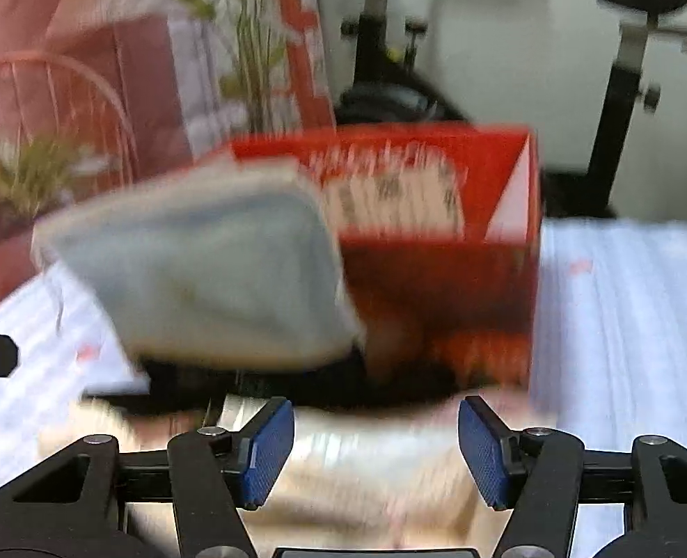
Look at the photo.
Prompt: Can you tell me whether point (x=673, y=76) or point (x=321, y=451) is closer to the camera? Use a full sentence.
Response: In this photo, of point (x=673, y=76) and point (x=321, y=451), the one closer to the camera is point (x=321, y=451).

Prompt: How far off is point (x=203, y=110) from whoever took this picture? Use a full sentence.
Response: The camera is separated from point (x=203, y=110) by 35.2 inches.

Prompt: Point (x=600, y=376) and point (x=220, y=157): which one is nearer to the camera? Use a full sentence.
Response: For point (x=600, y=376) versus point (x=220, y=157), closer to the camera is point (x=600, y=376).

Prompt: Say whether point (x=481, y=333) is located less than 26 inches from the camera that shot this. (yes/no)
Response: Yes

